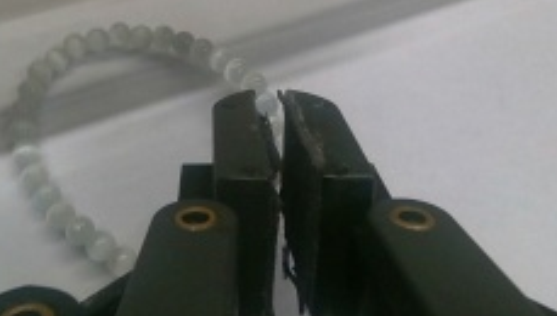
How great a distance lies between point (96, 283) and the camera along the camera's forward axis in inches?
4.09

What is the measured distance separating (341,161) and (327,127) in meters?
0.011

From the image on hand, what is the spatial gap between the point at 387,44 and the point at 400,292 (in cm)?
10.0

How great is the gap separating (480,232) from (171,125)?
0.251 ft

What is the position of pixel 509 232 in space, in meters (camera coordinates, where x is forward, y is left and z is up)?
(0.131, -0.053, -0.017)

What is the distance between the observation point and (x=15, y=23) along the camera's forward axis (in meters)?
0.130

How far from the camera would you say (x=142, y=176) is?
0.117 metres

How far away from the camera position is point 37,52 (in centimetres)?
12.7

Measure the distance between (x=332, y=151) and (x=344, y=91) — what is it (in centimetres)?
5.9

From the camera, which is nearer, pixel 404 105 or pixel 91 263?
pixel 91 263

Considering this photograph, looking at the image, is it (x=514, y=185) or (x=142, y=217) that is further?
(x=514, y=185)

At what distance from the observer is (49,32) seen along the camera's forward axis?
5.14 inches

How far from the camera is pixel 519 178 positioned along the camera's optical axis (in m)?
0.139

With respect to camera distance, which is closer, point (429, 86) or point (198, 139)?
point (198, 139)

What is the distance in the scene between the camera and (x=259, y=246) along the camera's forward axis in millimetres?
81

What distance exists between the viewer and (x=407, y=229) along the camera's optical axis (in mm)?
74

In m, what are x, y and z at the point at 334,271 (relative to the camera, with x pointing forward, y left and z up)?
(0.083, -0.008, -0.017)

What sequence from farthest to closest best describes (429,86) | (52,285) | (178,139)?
1. (429,86)
2. (178,139)
3. (52,285)

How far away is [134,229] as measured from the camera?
0.363 ft

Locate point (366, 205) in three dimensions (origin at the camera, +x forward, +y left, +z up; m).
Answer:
(0.081, -0.013, -0.007)

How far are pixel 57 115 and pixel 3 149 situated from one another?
0.014 m

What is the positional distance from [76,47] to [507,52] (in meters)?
0.121

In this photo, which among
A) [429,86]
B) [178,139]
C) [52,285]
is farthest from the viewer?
[429,86]
